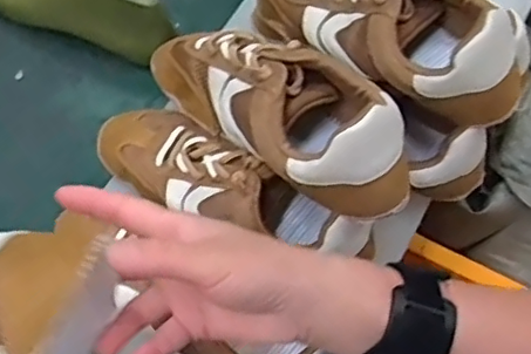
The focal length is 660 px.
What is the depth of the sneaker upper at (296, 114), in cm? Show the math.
Endpoints: (168, 40), (404, 204)
Real size: about 21.0 cm
Apparent size = sqrt((404 - 168)^2 + (204 - 40)^2) = 287 px
Depth = focal length * real size / apparent size = 660 * 21.0 / 287 = 48.3 cm
